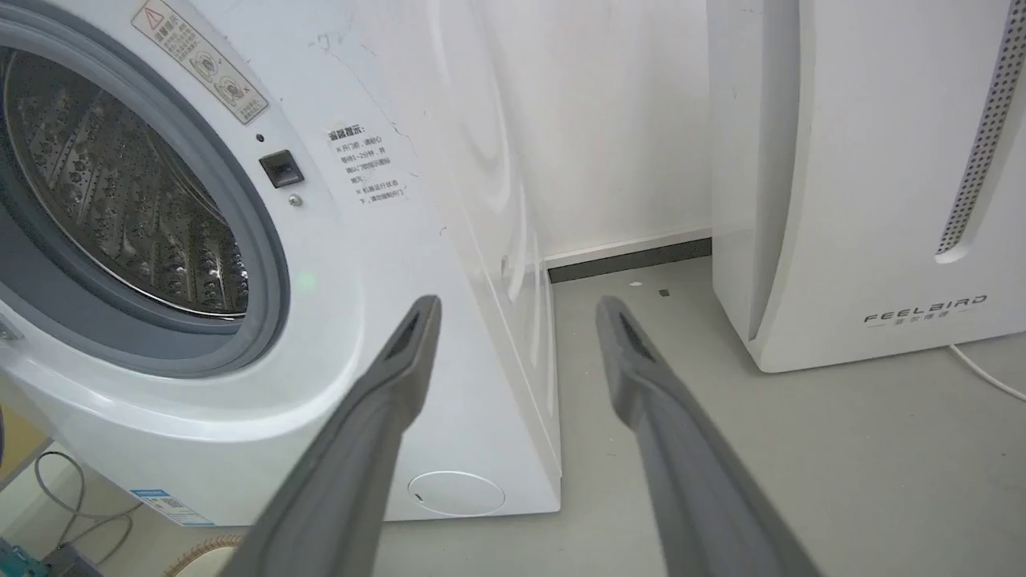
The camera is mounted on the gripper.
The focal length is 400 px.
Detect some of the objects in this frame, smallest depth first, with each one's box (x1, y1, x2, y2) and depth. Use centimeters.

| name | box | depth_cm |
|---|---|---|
| white air purifier | [709, 0, 1026, 372] | 35.7 |
| white washing machine | [0, 0, 561, 526] | 38.2 |

